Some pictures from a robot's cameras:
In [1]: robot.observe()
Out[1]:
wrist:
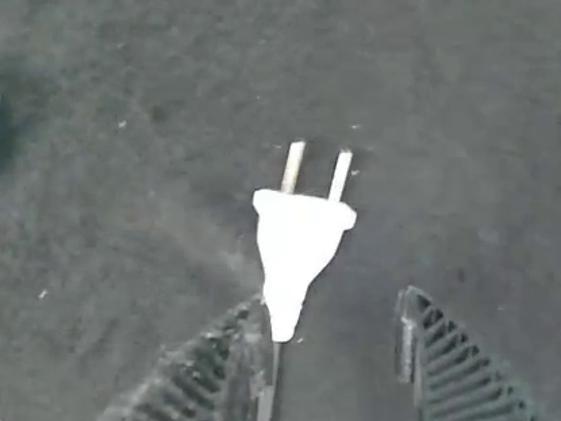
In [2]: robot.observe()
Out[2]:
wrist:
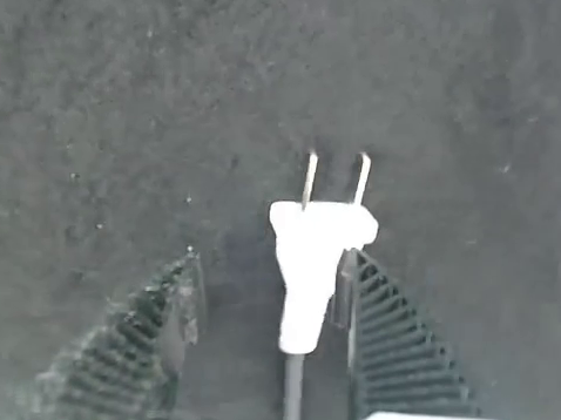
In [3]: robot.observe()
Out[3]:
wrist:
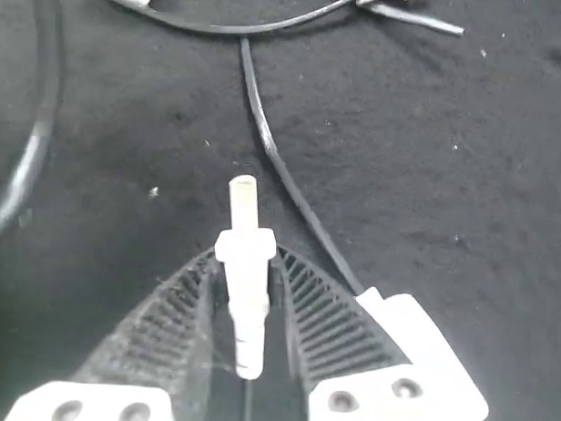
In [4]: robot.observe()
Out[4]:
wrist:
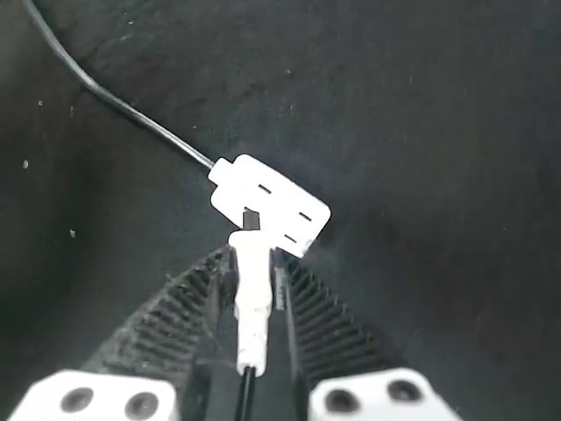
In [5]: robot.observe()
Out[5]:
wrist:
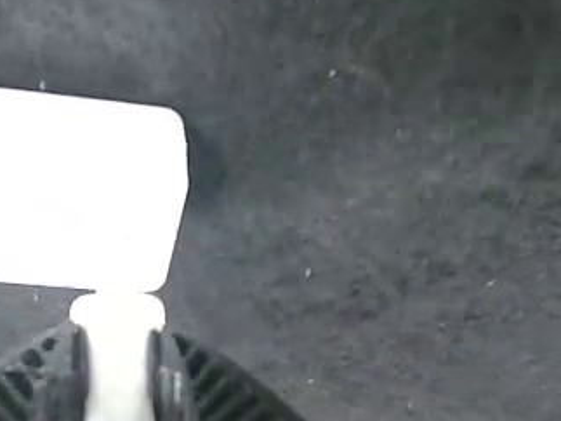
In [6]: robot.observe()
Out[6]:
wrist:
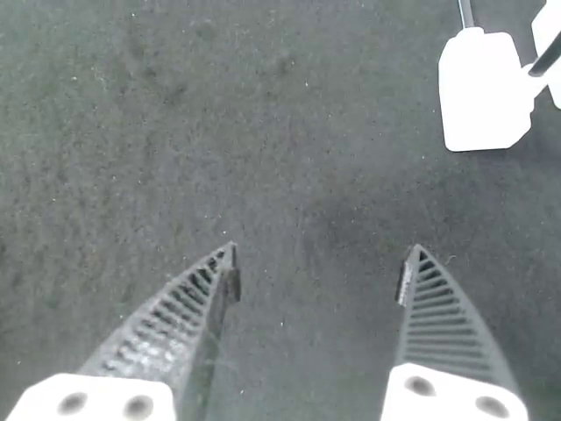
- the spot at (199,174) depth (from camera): 19.4 centimeters
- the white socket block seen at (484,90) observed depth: 16.6 centimeters
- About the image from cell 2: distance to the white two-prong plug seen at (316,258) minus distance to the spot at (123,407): 4.6 centimeters
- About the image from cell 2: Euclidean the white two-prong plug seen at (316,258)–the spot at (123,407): 6.0 centimeters
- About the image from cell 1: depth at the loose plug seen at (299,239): 16.2 centimeters
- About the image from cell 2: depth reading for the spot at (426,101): 13.3 centimeters
